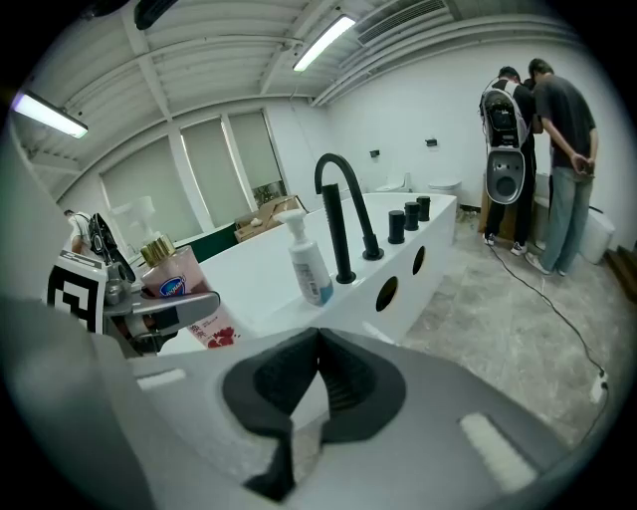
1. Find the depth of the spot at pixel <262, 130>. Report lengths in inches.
94.8 in
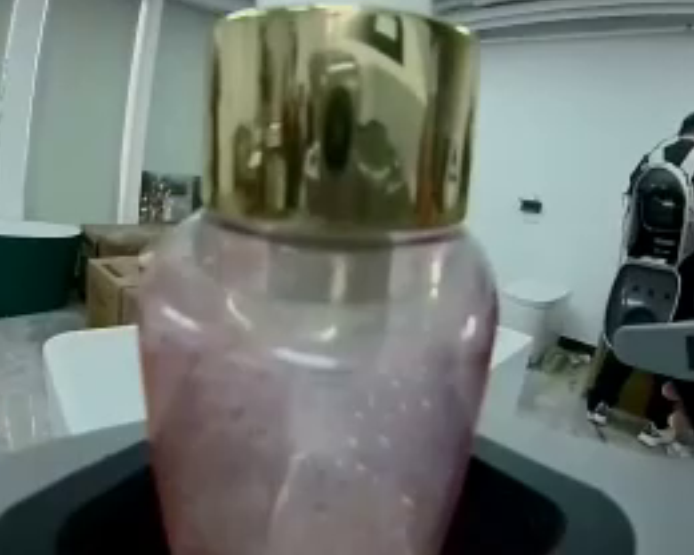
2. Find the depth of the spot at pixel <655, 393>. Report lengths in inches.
70.6 in
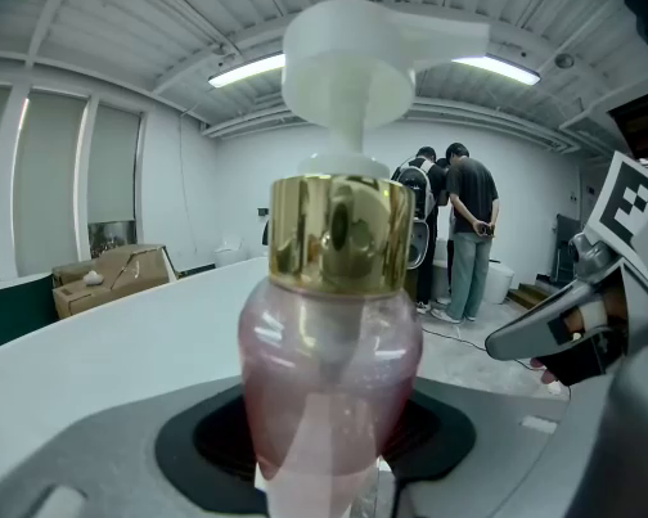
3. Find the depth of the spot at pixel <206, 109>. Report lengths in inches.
100.6 in
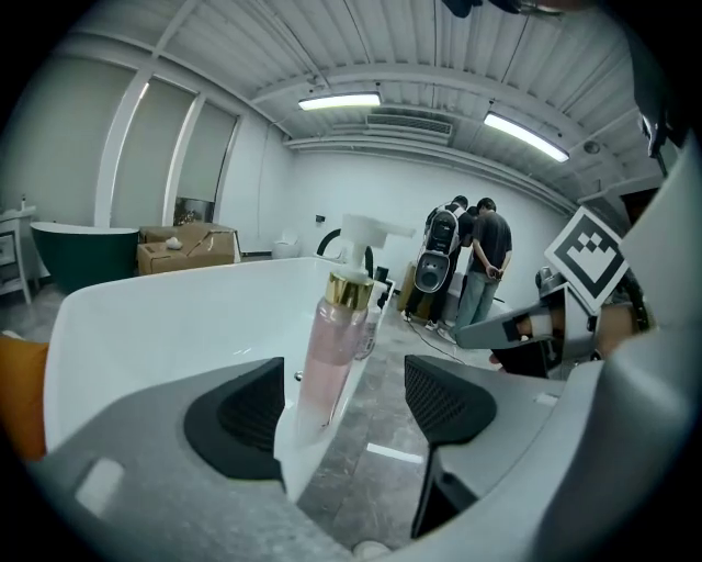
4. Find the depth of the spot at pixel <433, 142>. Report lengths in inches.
77.1 in
